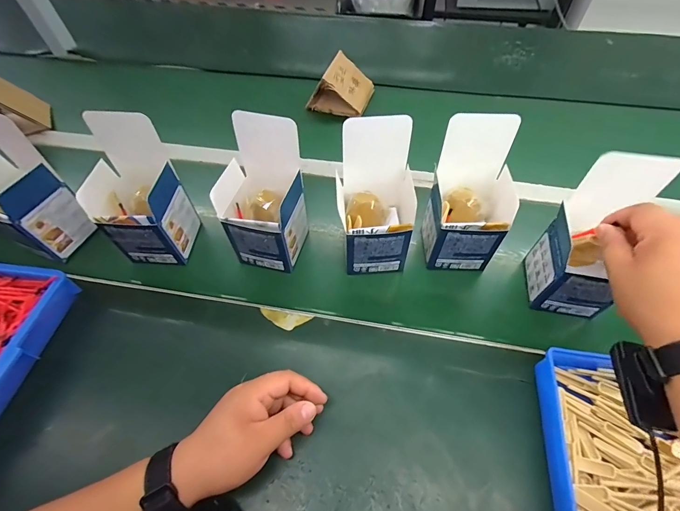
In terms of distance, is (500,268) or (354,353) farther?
(500,268)

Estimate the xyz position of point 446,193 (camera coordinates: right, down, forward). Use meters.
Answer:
(0.142, -0.082, 0.451)

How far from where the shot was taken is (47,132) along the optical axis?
658 millimetres

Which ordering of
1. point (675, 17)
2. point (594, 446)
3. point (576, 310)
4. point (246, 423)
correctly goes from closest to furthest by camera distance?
1. point (246, 423)
2. point (594, 446)
3. point (576, 310)
4. point (675, 17)

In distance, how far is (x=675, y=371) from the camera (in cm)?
24.1

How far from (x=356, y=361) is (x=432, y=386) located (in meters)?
0.09

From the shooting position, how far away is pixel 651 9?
1.66m

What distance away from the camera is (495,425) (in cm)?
35.7

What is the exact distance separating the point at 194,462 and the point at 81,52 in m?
1.13

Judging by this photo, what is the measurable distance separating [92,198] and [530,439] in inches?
23.15

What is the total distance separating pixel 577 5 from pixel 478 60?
1.46 meters

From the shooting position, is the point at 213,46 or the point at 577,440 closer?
the point at 577,440

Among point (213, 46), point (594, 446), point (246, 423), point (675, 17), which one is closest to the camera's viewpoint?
point (246, 423)

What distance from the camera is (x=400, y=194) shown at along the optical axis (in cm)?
47.7

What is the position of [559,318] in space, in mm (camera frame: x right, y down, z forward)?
(320, 93, 490)

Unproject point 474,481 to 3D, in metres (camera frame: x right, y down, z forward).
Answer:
(0.133, 0.225, 0.331)

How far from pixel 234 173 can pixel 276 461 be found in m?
0.34

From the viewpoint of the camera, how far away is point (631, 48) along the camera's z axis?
799 millimetres

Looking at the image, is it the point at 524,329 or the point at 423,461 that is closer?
the point at 423,461

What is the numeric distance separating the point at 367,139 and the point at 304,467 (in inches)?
14.30

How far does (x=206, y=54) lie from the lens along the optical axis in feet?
2.79

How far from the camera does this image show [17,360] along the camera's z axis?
1.224 ft

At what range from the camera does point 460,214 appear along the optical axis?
0.44 metres
